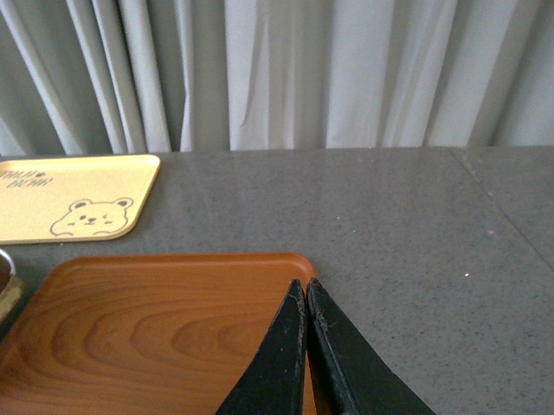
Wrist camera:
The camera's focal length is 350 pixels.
Distance of pixel (449,268) from camera < 300 mm? -> no
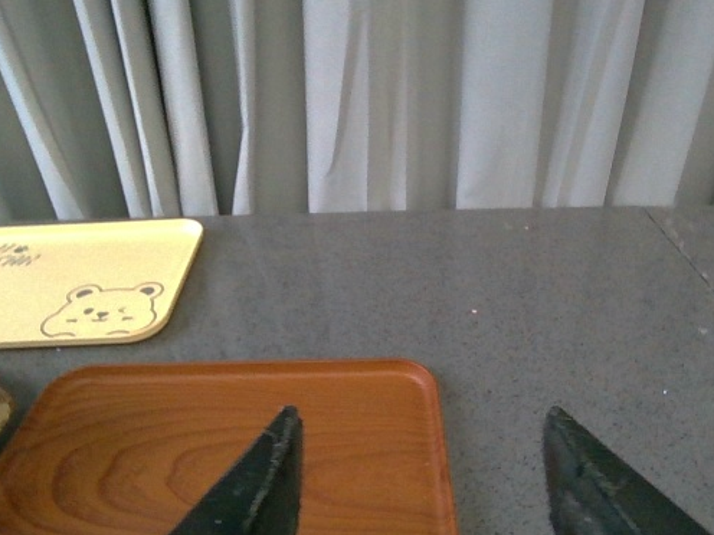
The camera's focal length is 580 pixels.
Distance of pixel (398,143) from camera < 400 mm? -> no
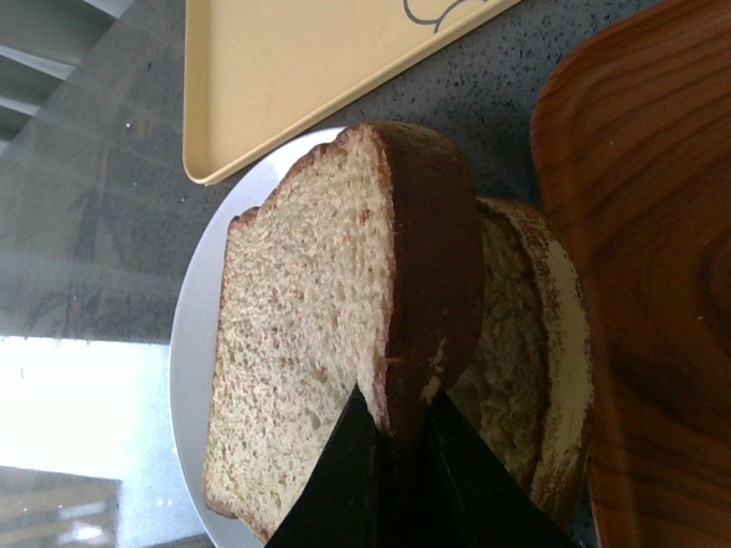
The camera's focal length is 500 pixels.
Distance of pixel (576,91) from camera < 300 mm? -> yes
